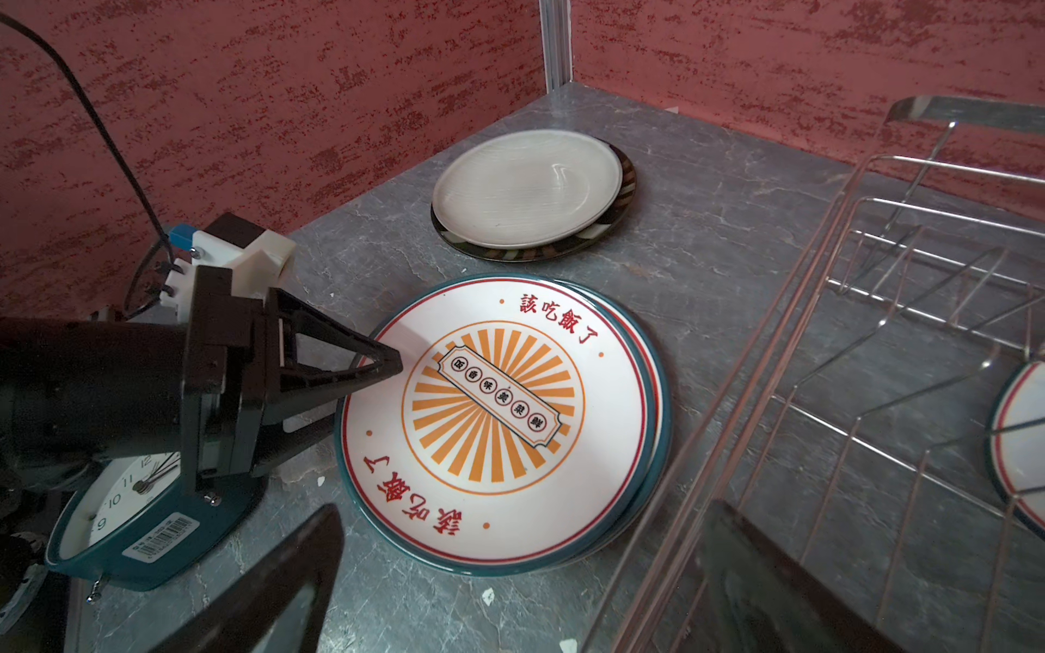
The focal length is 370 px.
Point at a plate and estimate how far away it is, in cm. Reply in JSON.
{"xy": [531, 184], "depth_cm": 42.0}
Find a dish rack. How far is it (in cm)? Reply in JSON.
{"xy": [840, 438], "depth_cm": 22.5}
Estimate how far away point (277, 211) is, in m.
0.51
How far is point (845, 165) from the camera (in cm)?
37.7
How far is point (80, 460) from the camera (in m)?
0.15
